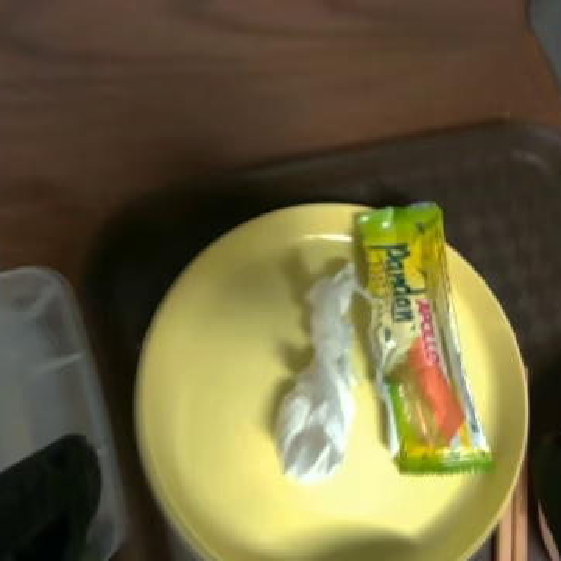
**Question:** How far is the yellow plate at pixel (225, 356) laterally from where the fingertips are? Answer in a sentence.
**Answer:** In the left-right direction, the yellow plate is displaced from the claw by 4.3 cm left.

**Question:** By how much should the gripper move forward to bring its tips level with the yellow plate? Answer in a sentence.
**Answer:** Projected onto the approach axis, the distance from the fingertips to the yellow plate comes to 13.6 cm.

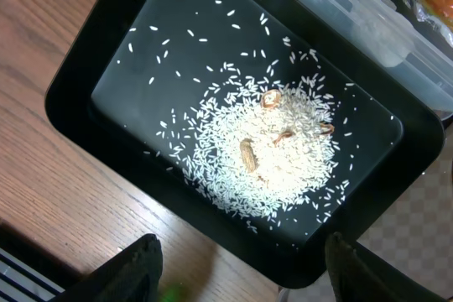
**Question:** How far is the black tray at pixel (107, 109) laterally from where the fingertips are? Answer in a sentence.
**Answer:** In the left-right direction, the black tray is displaced from the claw by 12.3 cm left.

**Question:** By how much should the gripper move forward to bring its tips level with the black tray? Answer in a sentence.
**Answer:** Projected onto the approach axis, the distance from the fingertips to the black tray comes to 17.1 cm.

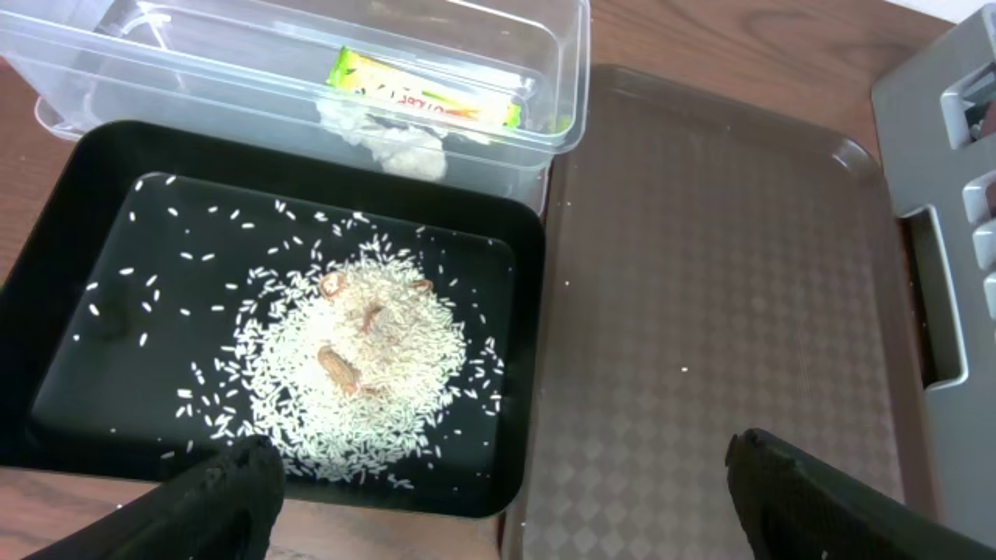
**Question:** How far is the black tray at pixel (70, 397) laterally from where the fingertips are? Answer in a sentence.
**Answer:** In the left-right direction, the black tray at pixel (70, 397) is displaced from the claw by 23.0 cm left.

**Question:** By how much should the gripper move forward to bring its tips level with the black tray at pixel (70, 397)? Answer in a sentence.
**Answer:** Projected onto the approach axis, the distance from the fingertips to the black tray at pixel (70, 397) comes to 14.1 cm.

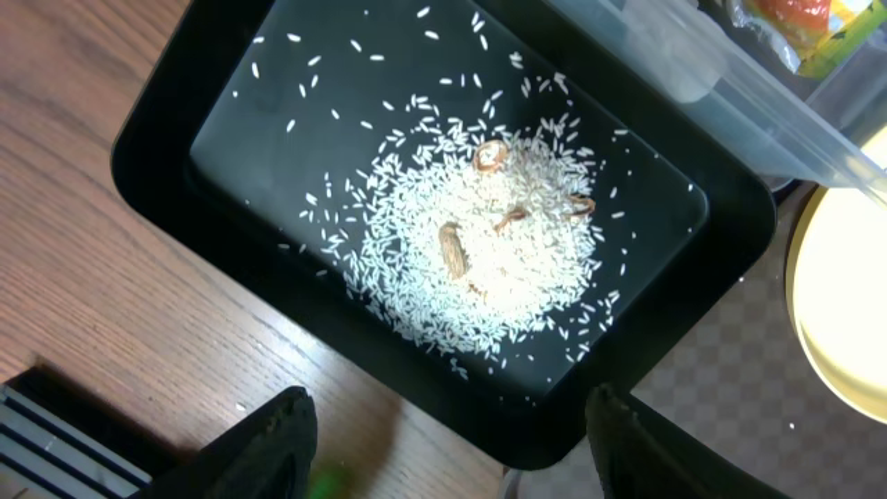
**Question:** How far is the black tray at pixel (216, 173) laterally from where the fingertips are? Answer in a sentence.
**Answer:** In the left-right direction, the black tray is displaced from the claw by 12.7 cm left.

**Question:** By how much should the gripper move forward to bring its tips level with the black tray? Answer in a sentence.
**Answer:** Projected onto the approach axis, the distance from the fingertips to the black tray comes to 17.0 cm.

